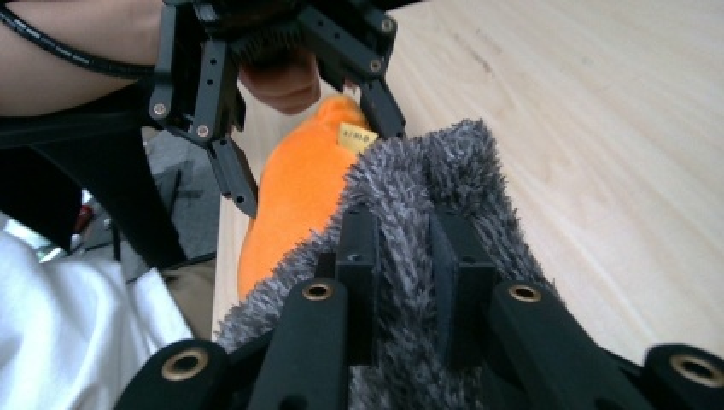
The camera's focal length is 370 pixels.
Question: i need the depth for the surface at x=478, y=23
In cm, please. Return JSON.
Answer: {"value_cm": 42.1}

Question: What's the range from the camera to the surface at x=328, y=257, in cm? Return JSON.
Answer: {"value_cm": 9.1}

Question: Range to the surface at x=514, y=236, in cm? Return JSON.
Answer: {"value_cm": 10.0}

